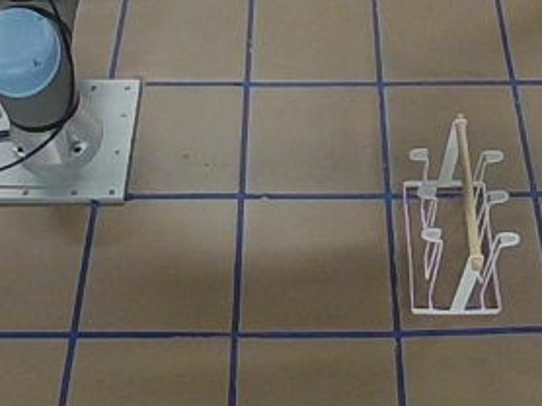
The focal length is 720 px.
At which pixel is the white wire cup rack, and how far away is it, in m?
(464, 237), 0.937 m
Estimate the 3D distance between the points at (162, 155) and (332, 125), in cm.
29.7
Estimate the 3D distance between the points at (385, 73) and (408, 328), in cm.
49.8
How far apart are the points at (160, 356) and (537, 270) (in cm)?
58.5
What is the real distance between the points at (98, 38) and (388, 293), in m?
0.741
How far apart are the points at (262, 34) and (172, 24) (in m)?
0.175
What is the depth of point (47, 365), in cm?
104.2
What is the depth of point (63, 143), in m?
1.164
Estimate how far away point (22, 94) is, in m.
1.045
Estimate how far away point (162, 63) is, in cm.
132.6
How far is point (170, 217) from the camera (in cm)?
116.7
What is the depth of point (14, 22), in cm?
104.3
